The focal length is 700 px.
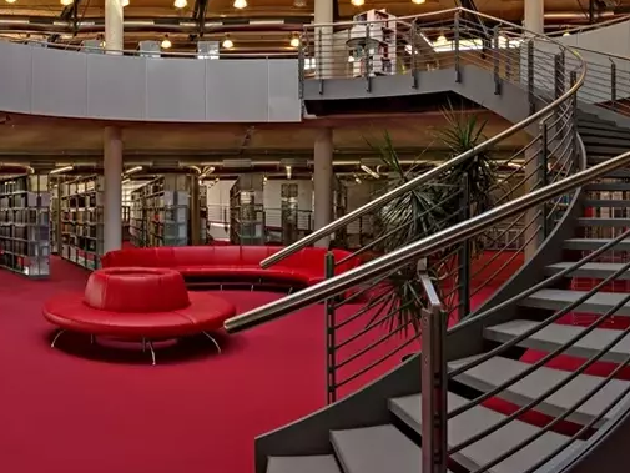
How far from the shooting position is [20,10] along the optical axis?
18509 mm

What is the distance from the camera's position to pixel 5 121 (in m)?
11.9

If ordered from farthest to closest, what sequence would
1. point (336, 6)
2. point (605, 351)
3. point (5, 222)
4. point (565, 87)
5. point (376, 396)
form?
point (336, 6) → point (5, 222) → point (565, 87) → point (376, 396) → point (605, 351)

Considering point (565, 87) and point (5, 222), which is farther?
point (5, 222)

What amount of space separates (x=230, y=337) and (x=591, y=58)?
682 centimetres

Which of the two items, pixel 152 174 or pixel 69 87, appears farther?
pixel 152 174

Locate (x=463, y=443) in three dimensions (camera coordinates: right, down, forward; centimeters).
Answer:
(44, 62, 213)

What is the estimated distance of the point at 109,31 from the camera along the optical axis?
42.6ft

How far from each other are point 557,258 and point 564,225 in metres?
0.22

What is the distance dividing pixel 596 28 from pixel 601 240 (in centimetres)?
690

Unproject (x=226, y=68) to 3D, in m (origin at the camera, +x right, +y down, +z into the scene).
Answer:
(-1.51, -2.86, 11.79)

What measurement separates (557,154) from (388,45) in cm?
486

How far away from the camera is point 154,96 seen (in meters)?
11.7

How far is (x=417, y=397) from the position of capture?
3318 mm

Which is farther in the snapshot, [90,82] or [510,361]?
[90,82]

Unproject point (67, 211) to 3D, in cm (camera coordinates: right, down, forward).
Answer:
(-663, -68, 1875)

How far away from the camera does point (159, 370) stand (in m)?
6.15

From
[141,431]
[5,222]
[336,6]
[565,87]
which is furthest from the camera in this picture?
[336,6]

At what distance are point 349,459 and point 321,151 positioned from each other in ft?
34.0

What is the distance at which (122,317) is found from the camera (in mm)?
6735

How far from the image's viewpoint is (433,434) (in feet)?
6.68

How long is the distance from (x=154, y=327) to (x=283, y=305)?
433 cm

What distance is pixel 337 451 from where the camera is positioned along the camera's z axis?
10.3 feet
